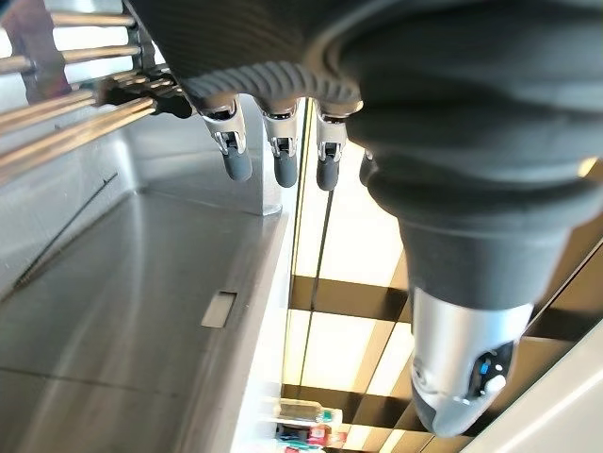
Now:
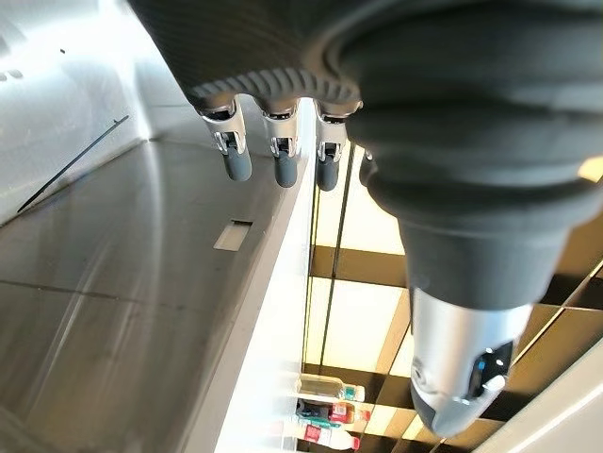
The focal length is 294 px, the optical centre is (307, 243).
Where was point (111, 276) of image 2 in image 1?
[107, 360]
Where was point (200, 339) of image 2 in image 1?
[190, 429]
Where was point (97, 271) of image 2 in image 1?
[93, 354]
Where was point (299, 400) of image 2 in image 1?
[278, 425]
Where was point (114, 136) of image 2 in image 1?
[103, 195]
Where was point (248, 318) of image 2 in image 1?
[232, 406]
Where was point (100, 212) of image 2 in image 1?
[92, 283]
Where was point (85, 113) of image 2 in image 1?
[76, 180]
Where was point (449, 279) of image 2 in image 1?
on the gripper
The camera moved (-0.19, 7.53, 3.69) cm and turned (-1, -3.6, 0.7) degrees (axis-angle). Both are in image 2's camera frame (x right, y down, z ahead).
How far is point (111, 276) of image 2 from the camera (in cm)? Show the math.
Match in image 1: (107, 360)
Lens distortion: small
With the camera's turn undone = (107, 360) rotated by (1, 3.6, -0.7) degrees = (135, 352)
Parallax in y = 352 - 276 = 76 px
Pixels from centre = 352 - 243 = 109 px
Depth = (focal length * move down - pixels from centre * move ahead) / parallax = (294 * 7.53 - 109 * 3.69) / 76 = (2213.82 - 402.21) / 76 = 1811.61 / 76 = 23.8 cm
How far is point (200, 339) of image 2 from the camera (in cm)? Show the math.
Match in image 1: (190, 429)
Lens distortion: small
With the camera's turn undone = (190, 429) rotated by (1, 3.6, -0.7) degrees = (214, 419)
Parallax in y = 419 - 339 = 80 px
Pixels from centre = 419 - 243 = 176 px
Depth = (focal length * move down - pixels from centre * move ahead) / parallax = (294 * 7.53 - 176 * 3.69) / 80 = (2213.82 - 649.44) / 80 = 1564.38 / 80 = 19.6 cm
